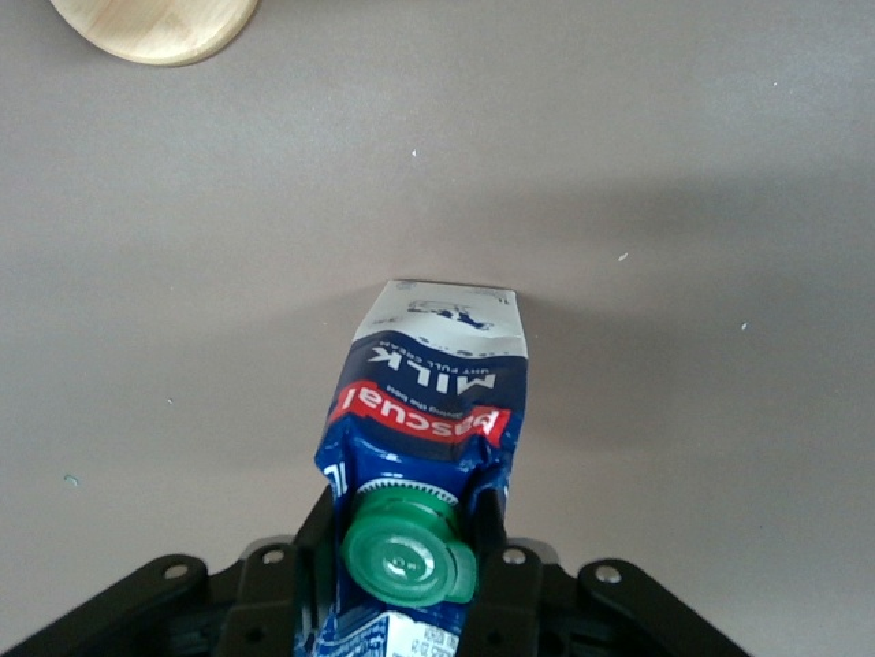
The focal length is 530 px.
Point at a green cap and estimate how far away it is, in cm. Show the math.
Location: (405, 555)
Edges: (342, 546), (466, 546)
Size in pixels = 466 - 342 = 124 px
Real size ≈ 3.2 cm
Depth = focal length * real size / size in pixels = 530 * 3.2 / 124 = 13.7 cm
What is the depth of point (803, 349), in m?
0.31
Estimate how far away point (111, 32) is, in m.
0.28
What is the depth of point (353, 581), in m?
0.14
